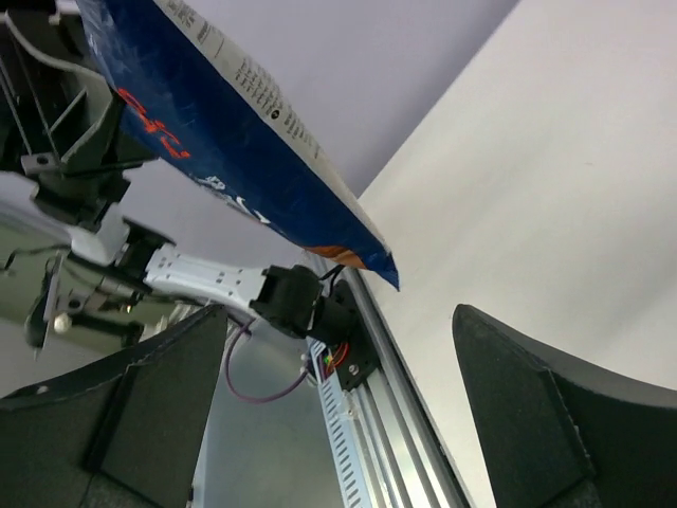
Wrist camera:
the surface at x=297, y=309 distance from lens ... 535 millimetres
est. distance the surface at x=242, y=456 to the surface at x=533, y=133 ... 661 millimetres
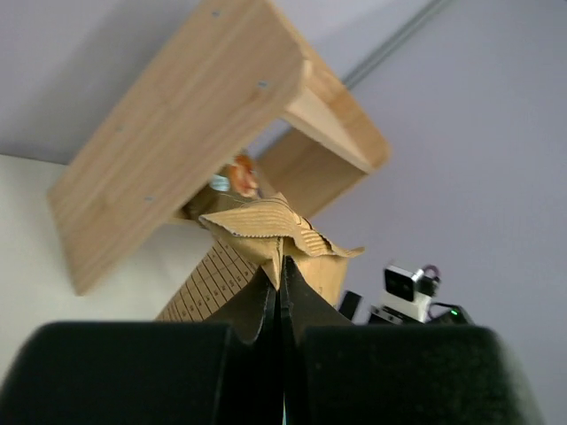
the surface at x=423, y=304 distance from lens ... 421 millimetres
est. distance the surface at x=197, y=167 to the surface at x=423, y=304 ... 326 millimetres
